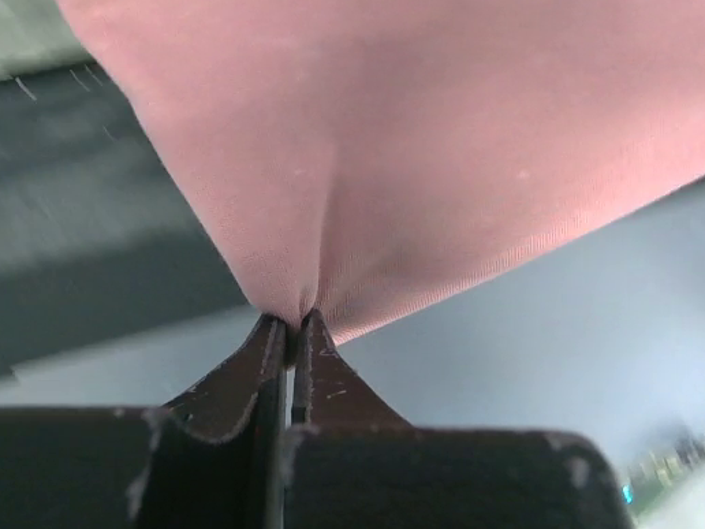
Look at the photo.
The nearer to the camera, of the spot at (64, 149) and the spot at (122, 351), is the spot at (64, 149).
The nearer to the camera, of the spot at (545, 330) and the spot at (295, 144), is the spot at (295, 144).
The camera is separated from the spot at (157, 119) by 15.8 cm.
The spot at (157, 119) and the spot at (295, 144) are 4.3 cm apart.
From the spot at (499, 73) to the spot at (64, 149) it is 14.1 cm.
